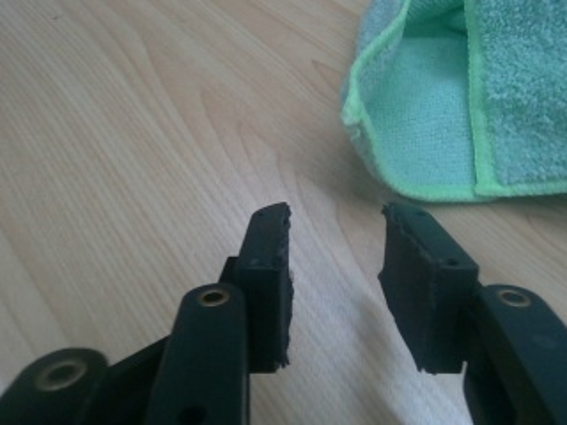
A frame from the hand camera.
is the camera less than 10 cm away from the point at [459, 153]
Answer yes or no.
no

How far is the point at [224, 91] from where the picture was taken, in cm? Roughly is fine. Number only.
19

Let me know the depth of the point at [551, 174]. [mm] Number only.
130

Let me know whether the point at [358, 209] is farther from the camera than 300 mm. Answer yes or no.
no

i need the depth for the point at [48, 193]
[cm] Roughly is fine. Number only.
17

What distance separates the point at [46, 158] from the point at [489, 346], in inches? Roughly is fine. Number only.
7

